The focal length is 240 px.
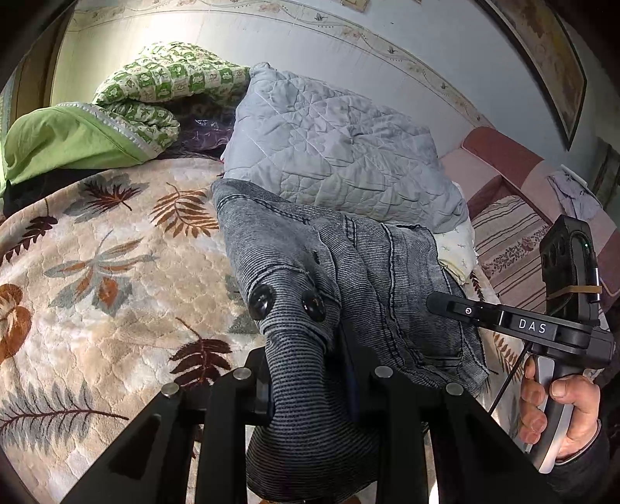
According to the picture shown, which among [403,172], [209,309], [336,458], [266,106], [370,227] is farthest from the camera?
[403,172]

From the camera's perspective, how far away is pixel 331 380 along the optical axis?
0.307 ft

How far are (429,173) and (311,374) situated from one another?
0.600m

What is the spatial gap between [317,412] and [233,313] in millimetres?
203

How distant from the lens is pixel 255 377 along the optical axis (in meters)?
0.080

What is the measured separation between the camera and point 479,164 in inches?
31.12

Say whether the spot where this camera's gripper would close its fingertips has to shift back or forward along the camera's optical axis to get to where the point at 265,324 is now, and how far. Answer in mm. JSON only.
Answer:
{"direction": "back", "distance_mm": 33}

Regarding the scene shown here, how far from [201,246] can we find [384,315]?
0.266m

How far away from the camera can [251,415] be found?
6.7 centimetres

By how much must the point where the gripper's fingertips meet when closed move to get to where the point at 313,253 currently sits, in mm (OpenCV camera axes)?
(3, -43, 23)

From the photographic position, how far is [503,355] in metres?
0.376

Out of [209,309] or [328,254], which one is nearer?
[328,254]

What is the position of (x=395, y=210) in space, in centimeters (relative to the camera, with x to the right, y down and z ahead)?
(19.9, -13.0, 51.4)

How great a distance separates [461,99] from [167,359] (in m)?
1.326

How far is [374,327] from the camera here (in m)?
0.148

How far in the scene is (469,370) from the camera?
163mm

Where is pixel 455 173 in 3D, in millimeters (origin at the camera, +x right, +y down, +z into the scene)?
(656, -416, 859)

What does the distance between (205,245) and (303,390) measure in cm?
29.3

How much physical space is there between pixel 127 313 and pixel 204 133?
1.609 feet

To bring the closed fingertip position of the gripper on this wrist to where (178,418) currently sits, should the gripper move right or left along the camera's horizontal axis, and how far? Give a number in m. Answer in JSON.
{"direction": "left", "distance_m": 0.042}

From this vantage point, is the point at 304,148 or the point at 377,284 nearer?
the point at 377,284

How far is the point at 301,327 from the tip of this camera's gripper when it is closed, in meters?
0.034

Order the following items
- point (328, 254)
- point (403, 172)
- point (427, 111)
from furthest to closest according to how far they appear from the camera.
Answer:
point (427, 111) → point (403, 172) → point (328, 254)

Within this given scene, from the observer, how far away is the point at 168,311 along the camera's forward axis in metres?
0.223

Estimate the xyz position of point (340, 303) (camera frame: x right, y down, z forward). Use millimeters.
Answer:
(19, 22, 139)

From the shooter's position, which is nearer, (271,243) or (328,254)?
(271,243)

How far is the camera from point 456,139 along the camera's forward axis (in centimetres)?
88.1
